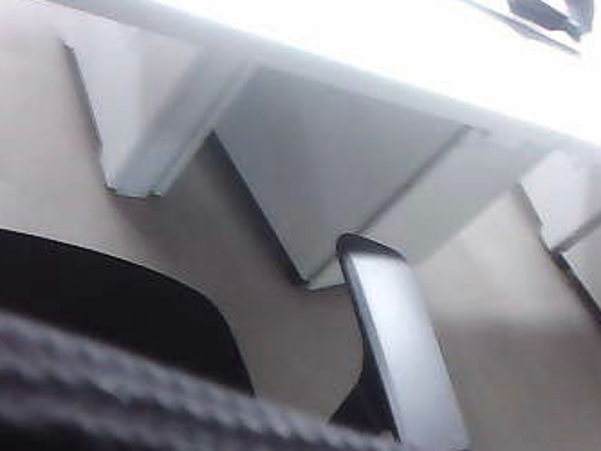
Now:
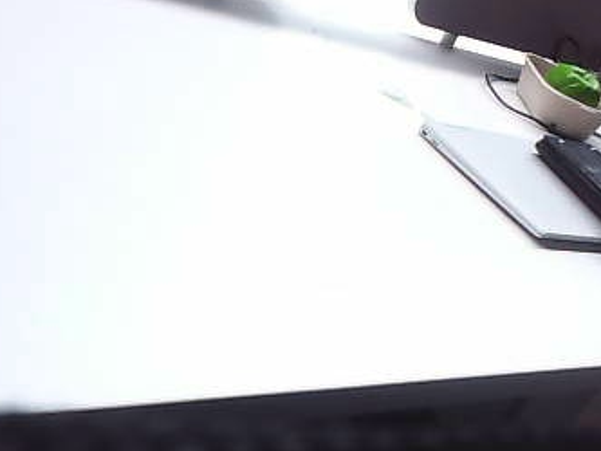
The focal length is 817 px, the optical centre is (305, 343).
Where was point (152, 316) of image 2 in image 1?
out of view
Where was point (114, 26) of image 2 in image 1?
out of view
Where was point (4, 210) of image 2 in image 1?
out of view
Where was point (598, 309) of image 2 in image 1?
[459, 55]
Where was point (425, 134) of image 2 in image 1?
out of view
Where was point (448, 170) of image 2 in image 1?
out of view
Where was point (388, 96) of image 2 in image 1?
out of view
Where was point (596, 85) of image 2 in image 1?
out of view
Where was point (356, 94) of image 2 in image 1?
out of view
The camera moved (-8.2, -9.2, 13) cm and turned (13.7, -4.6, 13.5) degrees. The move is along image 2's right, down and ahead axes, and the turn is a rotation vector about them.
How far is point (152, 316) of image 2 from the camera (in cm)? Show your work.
Match in image 1: out of view, so can't triangulate
Estimated depth: about 44.3 cm
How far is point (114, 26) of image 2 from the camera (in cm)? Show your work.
Match in image 1: out of view, so can't triangulate
Estimated depth: about 78.5 cm
